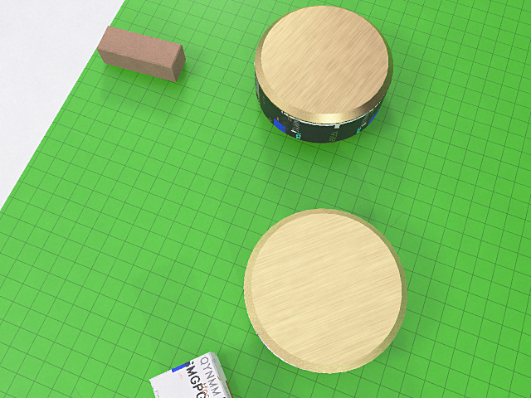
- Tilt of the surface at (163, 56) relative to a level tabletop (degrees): 0°
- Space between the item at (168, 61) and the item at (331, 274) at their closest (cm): 12.6 cm
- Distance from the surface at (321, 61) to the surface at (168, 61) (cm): 9.9 cm
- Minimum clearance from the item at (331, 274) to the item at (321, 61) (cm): 5.2 cm
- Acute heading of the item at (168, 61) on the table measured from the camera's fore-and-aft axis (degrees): 72°
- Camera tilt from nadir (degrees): 19°
